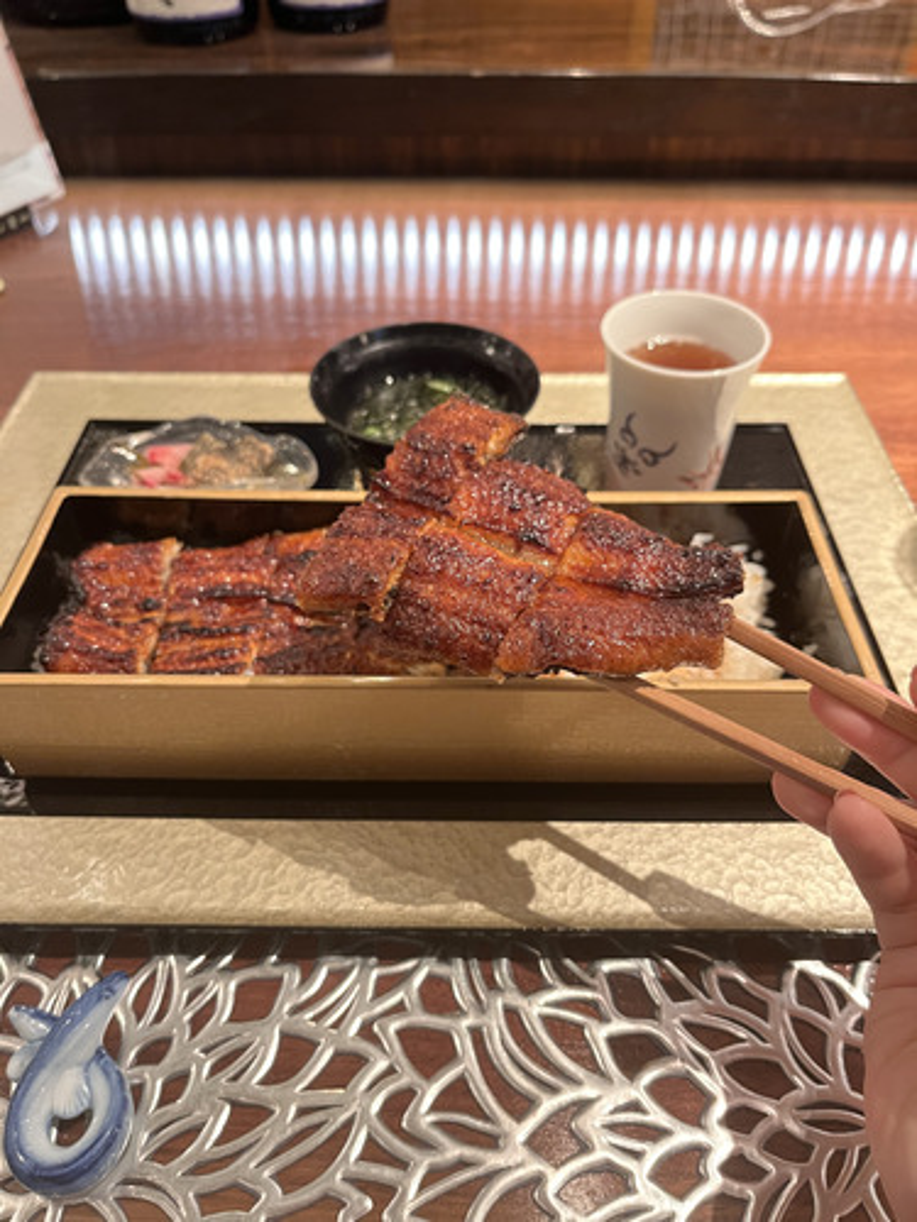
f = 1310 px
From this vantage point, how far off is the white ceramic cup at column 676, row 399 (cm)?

The camera is 57.6 centimetres from the white ceramic cup at column 676, row 399.

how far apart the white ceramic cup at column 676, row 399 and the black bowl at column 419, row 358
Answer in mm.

Somewhere around 142 millimetres.

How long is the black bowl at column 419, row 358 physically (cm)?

Roughly 10.8 centimetres.

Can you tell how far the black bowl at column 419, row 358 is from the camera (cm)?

Its depth is about 65.1 centimetres.

